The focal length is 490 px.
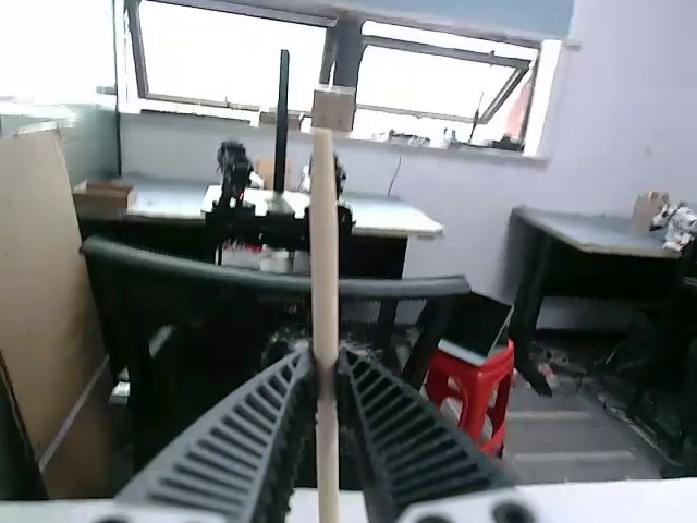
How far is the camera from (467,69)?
2250 mm

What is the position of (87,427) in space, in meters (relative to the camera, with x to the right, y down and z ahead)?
(-0.707, 0.446, 1.335)

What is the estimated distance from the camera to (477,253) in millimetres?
2415

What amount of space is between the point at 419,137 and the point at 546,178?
65.4 centimetres

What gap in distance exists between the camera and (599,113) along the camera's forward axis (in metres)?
2.278

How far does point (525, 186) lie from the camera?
7.685 feet

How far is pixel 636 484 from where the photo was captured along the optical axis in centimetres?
57.1

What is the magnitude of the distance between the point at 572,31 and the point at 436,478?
8.174 ft

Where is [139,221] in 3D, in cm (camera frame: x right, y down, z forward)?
(-64.6, -12.6, 152.4)

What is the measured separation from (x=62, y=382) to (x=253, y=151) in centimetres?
113.6

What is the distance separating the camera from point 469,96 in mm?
2298

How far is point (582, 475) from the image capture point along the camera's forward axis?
1688mm

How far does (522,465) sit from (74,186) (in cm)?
172.3

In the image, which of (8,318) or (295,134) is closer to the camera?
(8,318)

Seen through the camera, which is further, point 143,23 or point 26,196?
point 143,23

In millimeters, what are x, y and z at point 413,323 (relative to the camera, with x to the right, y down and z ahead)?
(90, 85, 689)

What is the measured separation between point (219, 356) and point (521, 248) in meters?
2.038

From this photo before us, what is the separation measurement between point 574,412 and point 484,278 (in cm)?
73.3

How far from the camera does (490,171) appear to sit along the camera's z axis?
2291mm

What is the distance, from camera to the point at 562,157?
7.620 ft

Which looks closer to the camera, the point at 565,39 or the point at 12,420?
the point at 12,420
